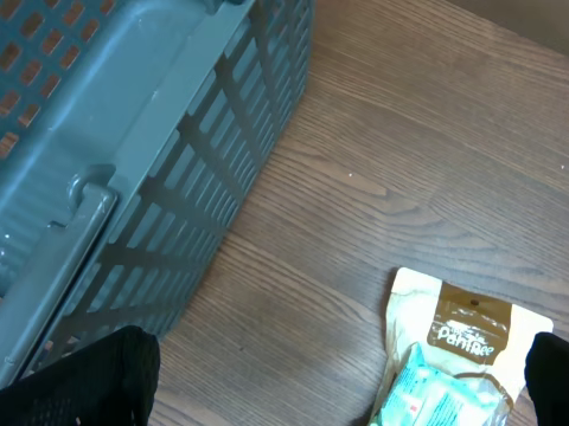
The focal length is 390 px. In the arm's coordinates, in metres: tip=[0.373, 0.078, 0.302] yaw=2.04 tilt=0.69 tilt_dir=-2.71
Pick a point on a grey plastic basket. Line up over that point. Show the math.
Grey plastic basket: at (129, 96)
Spot straight below the gripper: (326, 314)
Gap right in the image ≈ -0.223 m
Gap up in the image ≈ 0.234 m
Image right, in the arm's axes = (cos(yaw), sin(yaw)) = (cos(2.04), sin(2.04)) = (-0.452, 0.892)
Image up, in the arm's axes = (-sin(yaw), cos(yaw)) = (-0.892, -0.452)
Move = gap right × image right + gap up × image up = -0.223 × (-0.452, 0.892) + 0.234 × (-0.892, -0.452) = (-0.108, -0.305) m
New position = tip + move = (0.373, 0.078) + (-0.108, -0.305) = (0.265, -0.227) m
Distance to move = √((-0.108)² + (-0.305)²) = 0.324 m
Lined up already (within 0.02 m)? 0.324 ≥ 0.02, so no
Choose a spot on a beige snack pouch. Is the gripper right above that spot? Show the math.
Beige snack pouch: at (461, 333)
Spot straight below the gripper: (326, 314)
Gap right in the image ≈ 0.125 m
Gap up in the image ≈ -0.014 m
Image right, in the arm's axes = (cos(yaw), sin(yaw)) = (cos(2.04), sin(2.04)) = (-0.452, 0.892)
Image up, in the arm's axes = (-sin(yaw), cos(yaw)) = (-0.892, -0.452)
Move = gap right × image right + gap up × image up = 0.125 × (-0.452, 0.892) + (-0.014) × (-0.892, -0.452) = (-0.044, 0.118) m
New position = tip + move = (0.373, 0.078) + (-0.044, 0.118) = (0.329, 0.196) m
Distance to move = √((-0.044)² + 0.118²) = 0.126 m
Lined up (within 0.02 m)? 0.126 ≥ 0.02, so no
